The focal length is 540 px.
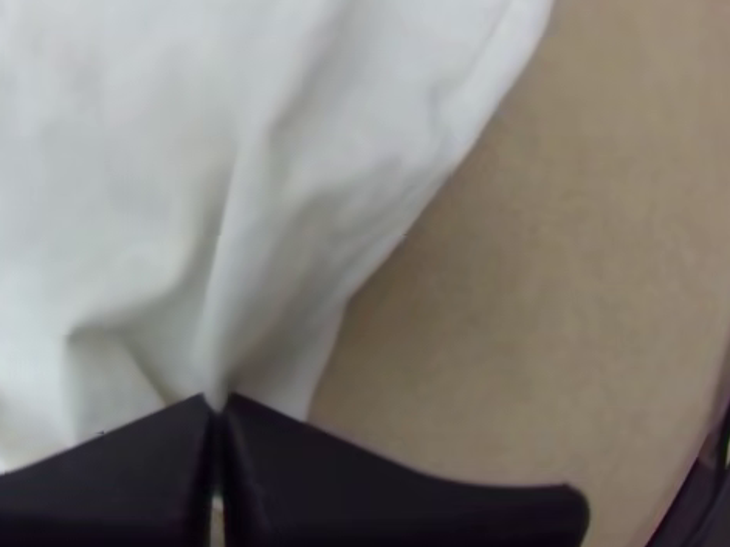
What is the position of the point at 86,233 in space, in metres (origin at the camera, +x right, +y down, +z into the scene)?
(-0.067, -0.010, 0.117)

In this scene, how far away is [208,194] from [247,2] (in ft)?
0.160

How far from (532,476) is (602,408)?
0.105 ft

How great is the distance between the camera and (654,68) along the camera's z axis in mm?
148

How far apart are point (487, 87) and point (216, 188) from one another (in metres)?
0.074

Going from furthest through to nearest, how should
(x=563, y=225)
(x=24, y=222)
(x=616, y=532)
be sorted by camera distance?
(x=616, y=532), (x=563, y=225), (x=24, y=222)

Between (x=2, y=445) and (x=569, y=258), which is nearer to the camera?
(x=2, y=445)

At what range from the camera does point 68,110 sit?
110 millimetres

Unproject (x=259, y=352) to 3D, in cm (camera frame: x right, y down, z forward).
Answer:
(-2.5, 1.9, 12.4)

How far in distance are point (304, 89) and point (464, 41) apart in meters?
0.045

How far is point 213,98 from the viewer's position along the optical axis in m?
0.118

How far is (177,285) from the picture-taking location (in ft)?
0.403

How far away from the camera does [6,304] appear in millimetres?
114

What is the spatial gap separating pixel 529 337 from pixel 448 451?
40mm

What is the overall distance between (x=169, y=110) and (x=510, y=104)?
88 millimetres

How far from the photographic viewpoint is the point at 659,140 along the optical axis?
152 millimetres

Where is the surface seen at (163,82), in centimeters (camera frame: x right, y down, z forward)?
(-4.6, -4.6, 11.5)

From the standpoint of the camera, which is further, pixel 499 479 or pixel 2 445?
pixel 499 479

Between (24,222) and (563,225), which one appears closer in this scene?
(24,222)

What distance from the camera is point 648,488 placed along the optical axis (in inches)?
7.17

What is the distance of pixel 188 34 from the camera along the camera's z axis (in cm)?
11.4

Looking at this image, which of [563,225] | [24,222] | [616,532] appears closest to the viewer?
[24,222]

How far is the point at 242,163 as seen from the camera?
0.119m
